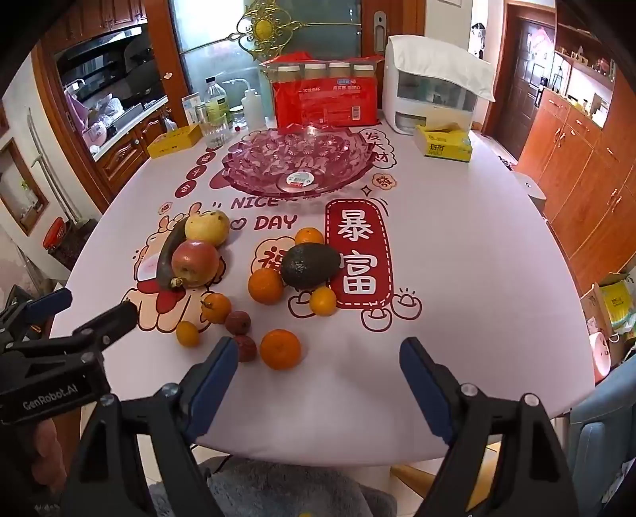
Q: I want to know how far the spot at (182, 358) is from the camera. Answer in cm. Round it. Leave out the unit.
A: 27
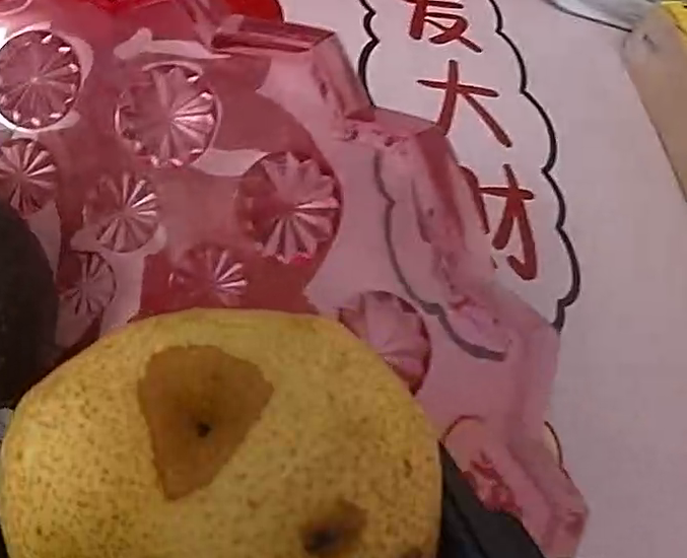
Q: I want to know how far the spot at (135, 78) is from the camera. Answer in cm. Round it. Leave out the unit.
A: 16
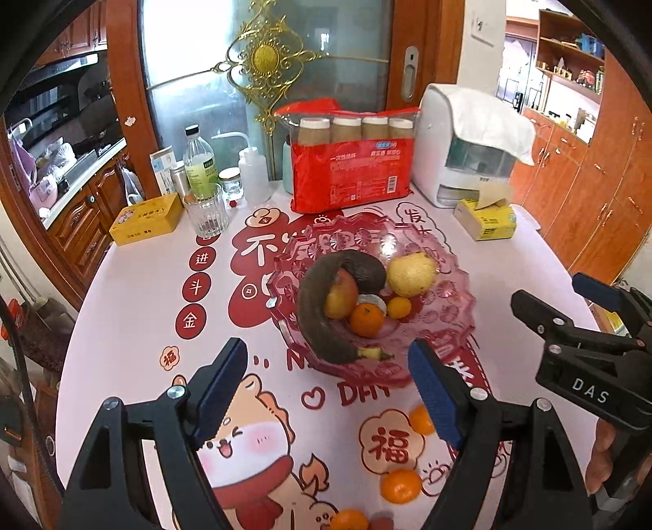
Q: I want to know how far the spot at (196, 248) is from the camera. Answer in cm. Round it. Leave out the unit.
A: 45
